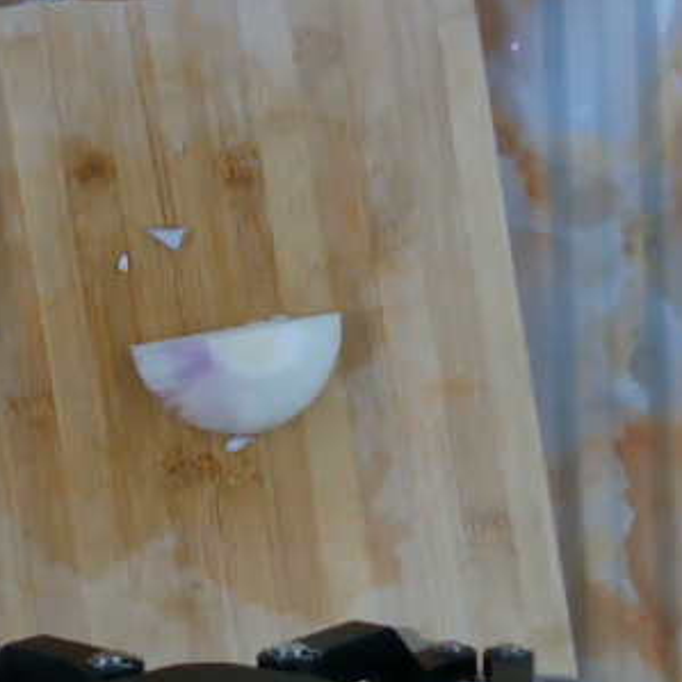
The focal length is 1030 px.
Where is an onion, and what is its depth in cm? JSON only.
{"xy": [238, 377], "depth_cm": 39.5}
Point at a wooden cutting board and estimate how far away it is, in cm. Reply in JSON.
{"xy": [258, 112], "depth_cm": 43.0}
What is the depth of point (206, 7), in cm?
42.8
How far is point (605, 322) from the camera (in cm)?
45.3
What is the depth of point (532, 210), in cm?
45.1
